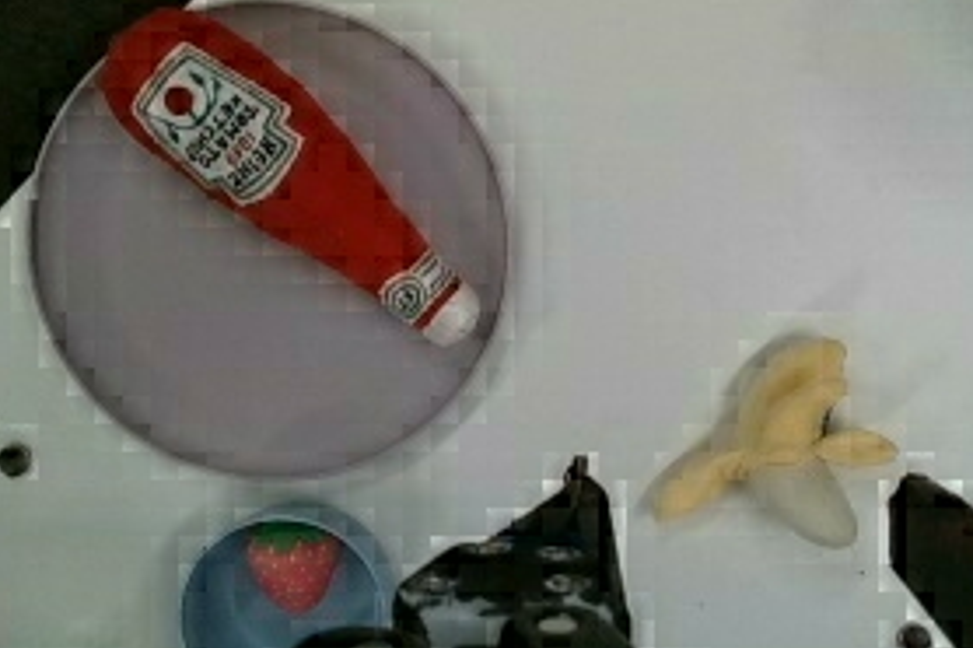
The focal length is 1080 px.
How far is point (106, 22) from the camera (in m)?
1.363
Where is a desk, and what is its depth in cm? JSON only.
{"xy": [768, 145], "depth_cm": 59.7}
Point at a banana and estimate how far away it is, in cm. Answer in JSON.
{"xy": [775, 446], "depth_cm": 58.2}
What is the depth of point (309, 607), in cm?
58.3
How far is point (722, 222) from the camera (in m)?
0.596
